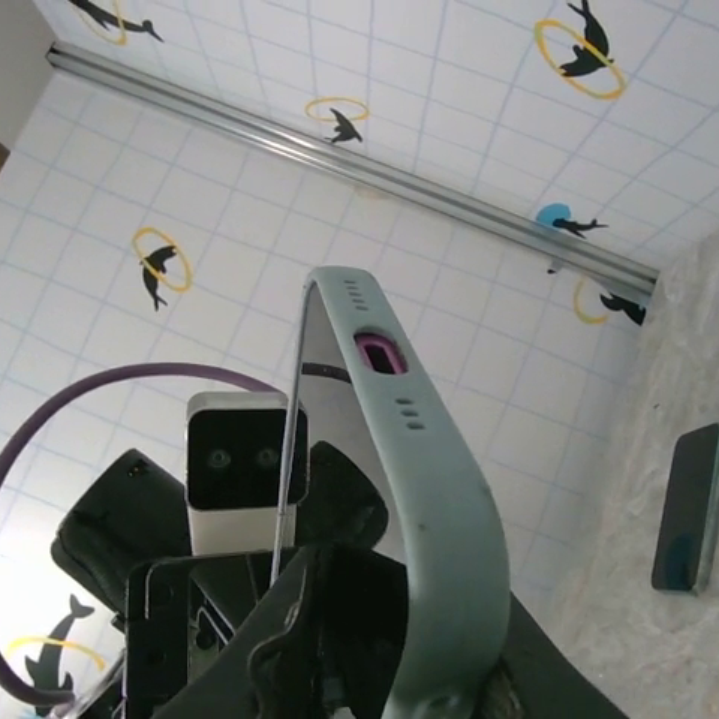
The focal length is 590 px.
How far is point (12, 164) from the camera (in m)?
0.864
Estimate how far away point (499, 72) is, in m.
0.591
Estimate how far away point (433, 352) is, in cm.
84.4
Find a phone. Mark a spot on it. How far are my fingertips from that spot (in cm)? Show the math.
Where the fingertips would meet: at (388, 574), depth ≈ 9.5 cm
Phone: at (691, 508), depth ≈ 49.5 cm
Forward = object depth − fingertip depth = 49.5 − 9.5 = 40.0 cm
Right of the fingertips ≈ 26.6 cm
Down from the fingertips ≈ 9.1 cm
Total distance = √(forward² + right² + down²) = √(40.0² + 26.6² + 9.1²) = 48.9 cm
